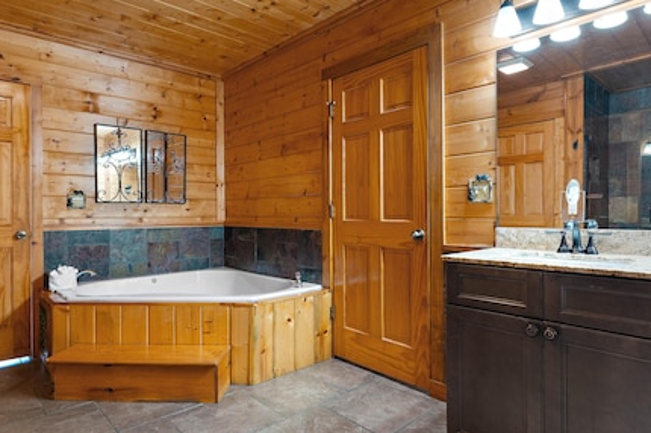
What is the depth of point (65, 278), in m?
3.041
